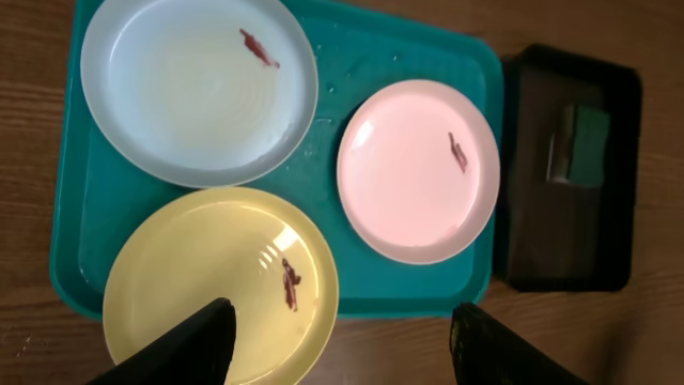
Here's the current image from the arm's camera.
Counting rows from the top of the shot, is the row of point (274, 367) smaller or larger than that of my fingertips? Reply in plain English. The row number is larger for point (274, 367).
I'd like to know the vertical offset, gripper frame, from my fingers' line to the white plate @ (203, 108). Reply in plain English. A correction of 5 mm up.
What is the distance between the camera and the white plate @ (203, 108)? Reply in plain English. 304 mm, roughly.
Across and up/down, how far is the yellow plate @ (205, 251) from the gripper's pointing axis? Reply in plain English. Go 119 mm left and 106 mm down.
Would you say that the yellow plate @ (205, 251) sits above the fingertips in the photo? Yes.
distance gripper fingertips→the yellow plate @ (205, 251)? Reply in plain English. 238 mm.
